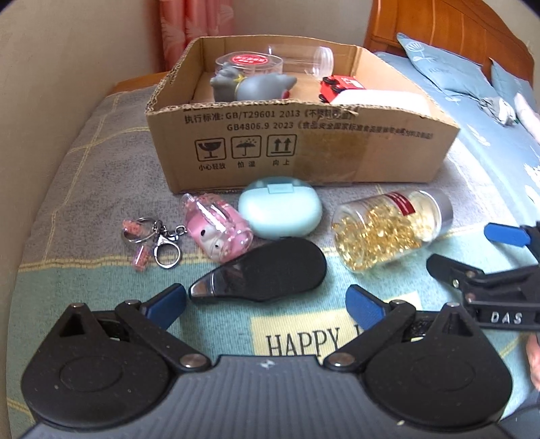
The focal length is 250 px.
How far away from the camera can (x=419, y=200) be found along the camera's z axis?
15.3 cm

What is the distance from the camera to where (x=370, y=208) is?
5.70 inches

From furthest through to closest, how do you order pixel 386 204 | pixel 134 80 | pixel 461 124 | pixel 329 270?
pixel 461 124 → pixel 134 80 → pixel 329 270 → pixel 386 204

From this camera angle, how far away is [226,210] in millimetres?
156

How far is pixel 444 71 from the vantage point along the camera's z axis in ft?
2.522

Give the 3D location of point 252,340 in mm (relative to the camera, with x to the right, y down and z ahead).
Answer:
(-8, 66, 137)

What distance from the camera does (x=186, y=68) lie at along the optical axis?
22.0 centimetres

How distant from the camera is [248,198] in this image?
0.171 metres

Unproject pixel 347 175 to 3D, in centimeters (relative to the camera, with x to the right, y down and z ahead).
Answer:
(6.6, -4.2, 19.8)

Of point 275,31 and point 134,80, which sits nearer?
point 134,80

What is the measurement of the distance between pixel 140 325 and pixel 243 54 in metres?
0.315

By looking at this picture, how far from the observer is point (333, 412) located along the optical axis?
4.2cm

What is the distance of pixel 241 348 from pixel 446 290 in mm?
159

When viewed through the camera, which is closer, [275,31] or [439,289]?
[439,289]

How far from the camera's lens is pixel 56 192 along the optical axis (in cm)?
19.2

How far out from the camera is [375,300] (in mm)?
105

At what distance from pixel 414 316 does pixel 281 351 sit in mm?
80

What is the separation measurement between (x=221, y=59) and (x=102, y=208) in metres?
0.212

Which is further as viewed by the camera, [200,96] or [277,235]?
[200,96]

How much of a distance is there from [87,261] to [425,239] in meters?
0.245

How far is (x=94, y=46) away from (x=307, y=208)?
16.18 inches

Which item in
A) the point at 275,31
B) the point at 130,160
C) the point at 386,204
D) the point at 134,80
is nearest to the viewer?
the point at 386,204

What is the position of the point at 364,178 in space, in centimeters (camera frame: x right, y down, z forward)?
(8.4, -4.2, 20.4)
